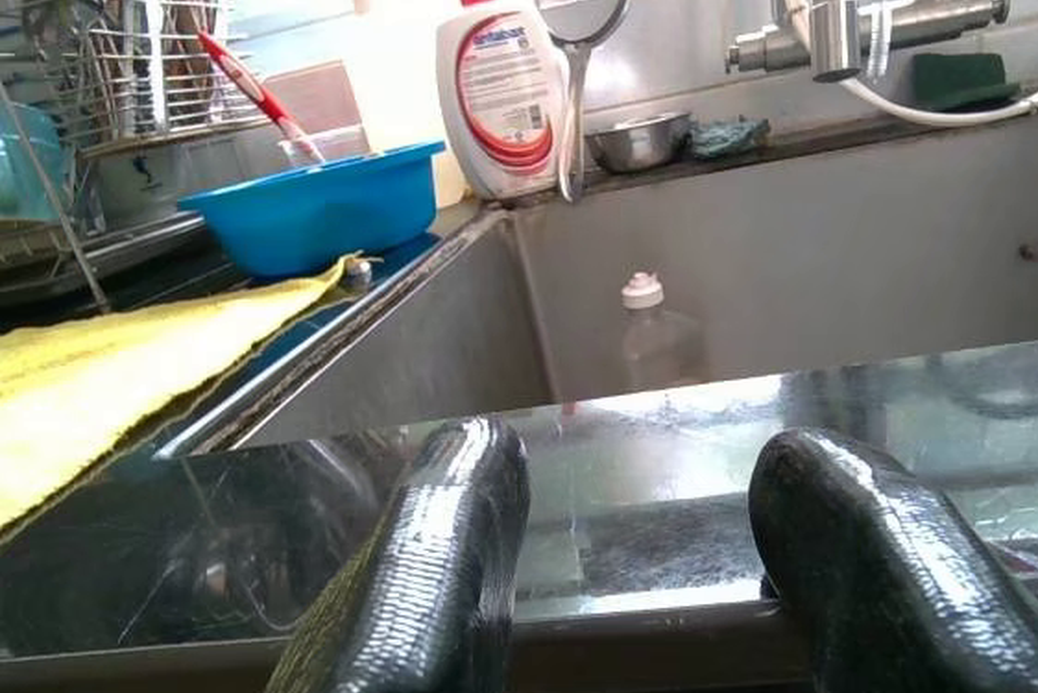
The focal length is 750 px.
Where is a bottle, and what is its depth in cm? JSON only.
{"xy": [499, 72], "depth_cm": 54.1}
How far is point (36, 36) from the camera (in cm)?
46.9
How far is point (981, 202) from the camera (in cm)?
53.7
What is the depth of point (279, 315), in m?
0.347
